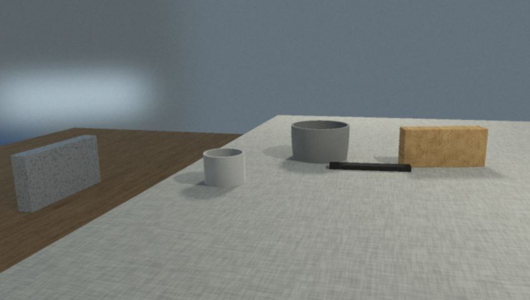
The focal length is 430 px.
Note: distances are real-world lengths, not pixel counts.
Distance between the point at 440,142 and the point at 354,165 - 15 centimetres
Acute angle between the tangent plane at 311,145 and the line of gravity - 3°
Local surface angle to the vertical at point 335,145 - 3°
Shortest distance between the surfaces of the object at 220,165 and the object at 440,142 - 27 centimetres
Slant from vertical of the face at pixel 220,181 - 0°
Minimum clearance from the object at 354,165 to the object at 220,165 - 15 centimetres
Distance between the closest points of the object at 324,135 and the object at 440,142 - 9 centimetres
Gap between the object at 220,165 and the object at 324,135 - 14 centimetres
